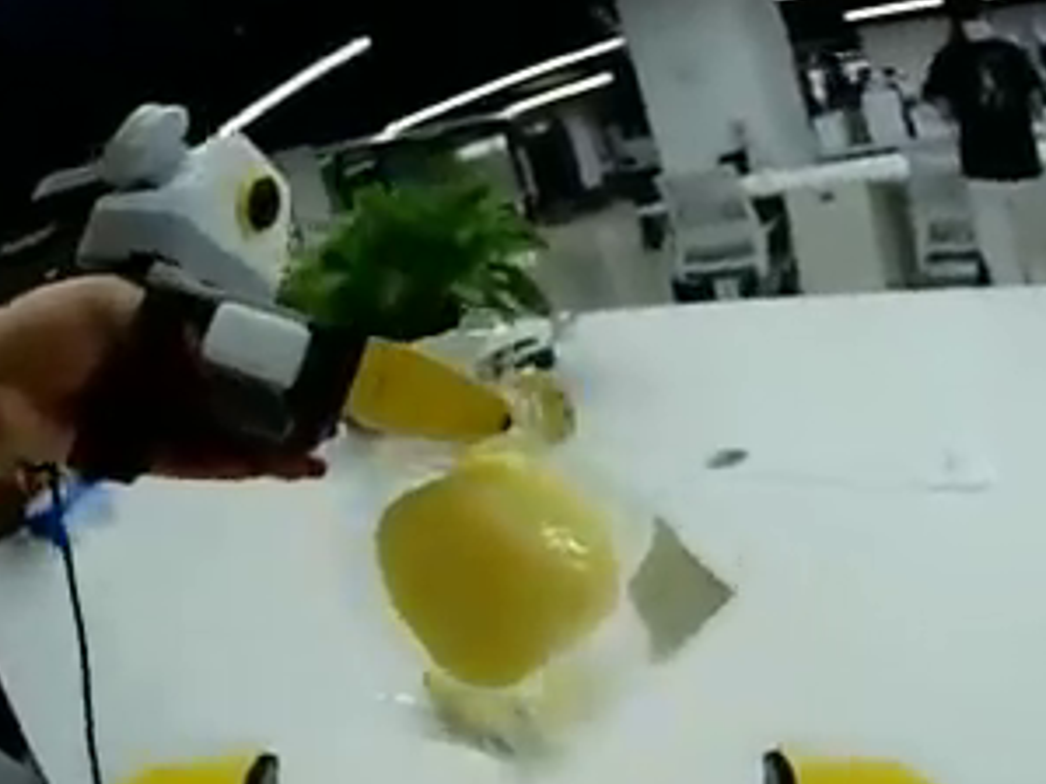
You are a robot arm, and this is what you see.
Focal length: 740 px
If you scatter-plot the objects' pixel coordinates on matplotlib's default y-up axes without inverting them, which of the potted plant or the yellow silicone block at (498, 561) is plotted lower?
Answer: the potted plant
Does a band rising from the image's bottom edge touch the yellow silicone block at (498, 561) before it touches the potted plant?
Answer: yes
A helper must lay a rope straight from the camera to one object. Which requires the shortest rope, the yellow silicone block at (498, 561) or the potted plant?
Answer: the yellow silicone block
